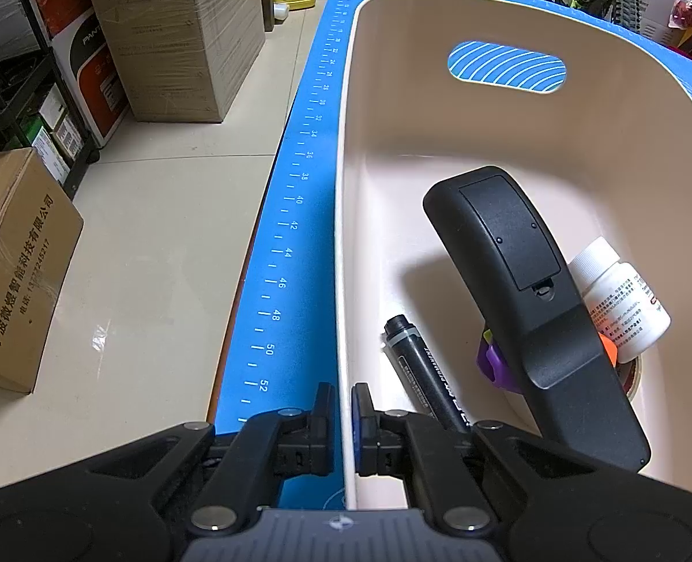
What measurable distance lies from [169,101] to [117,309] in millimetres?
503

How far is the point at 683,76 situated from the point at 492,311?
1.818ft

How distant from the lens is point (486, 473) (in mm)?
76

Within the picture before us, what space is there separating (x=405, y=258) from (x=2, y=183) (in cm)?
72.2

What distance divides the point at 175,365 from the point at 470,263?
622 millimetres

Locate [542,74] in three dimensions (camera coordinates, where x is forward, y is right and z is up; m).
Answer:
(0.356, 0.192, 0.203)

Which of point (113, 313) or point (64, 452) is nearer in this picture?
point (64, 452)

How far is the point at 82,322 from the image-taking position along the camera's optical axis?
0.701 metres

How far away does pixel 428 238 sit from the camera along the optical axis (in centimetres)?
25.5

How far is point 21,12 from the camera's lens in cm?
50.6

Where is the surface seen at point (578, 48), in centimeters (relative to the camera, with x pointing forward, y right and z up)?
(21.2, 14.6, 14.6)

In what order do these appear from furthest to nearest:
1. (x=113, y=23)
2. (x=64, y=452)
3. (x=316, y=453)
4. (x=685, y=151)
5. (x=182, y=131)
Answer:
1. (x=182, y=131)
2. (x=113, y=23)
3. (x=64, y=452)
4. (x=685, y=151)
5. (x=316, y=453)

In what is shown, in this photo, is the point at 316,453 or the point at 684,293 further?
the point at 684,293

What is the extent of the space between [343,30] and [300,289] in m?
0.281

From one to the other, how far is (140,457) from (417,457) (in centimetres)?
5.4

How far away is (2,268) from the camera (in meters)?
0.540

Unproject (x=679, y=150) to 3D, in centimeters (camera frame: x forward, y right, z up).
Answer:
(19.1, 19.8, 7.9)

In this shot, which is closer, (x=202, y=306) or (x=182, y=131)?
(x=202, y=306)

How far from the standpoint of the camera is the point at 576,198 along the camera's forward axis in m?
0.278

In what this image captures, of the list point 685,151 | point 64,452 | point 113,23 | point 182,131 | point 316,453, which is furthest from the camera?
point 182,131

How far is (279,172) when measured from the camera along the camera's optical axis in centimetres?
27.5

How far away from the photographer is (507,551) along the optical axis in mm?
49

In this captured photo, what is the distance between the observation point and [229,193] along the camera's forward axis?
2.794ft
